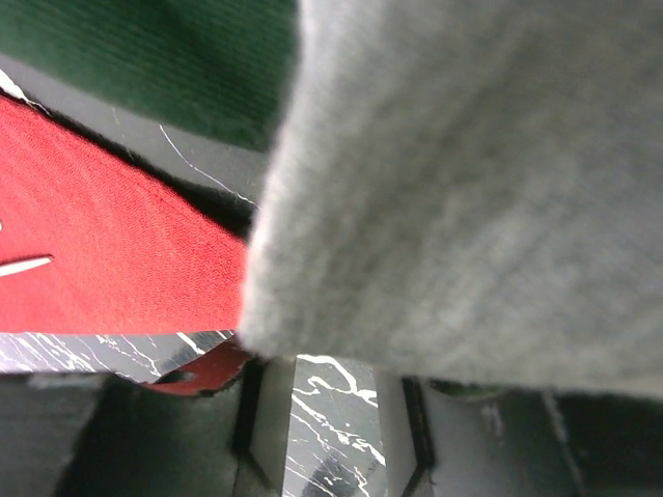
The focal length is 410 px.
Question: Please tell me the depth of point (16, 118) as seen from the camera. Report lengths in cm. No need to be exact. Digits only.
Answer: 18

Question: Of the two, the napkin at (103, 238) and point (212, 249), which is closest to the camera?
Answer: point (212, 249)

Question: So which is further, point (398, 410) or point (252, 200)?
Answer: point (252, 200)

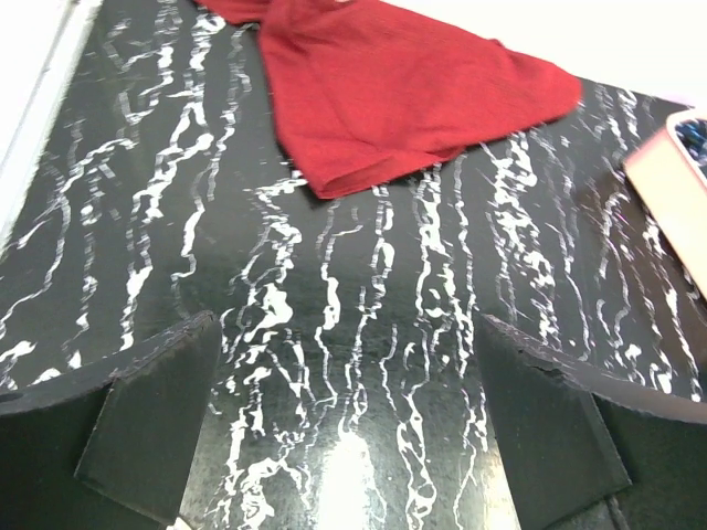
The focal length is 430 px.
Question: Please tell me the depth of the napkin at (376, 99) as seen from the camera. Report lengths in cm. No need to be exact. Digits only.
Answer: 52

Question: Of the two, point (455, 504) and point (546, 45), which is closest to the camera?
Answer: point (455, 504)

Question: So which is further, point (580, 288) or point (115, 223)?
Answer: point (580, 288)

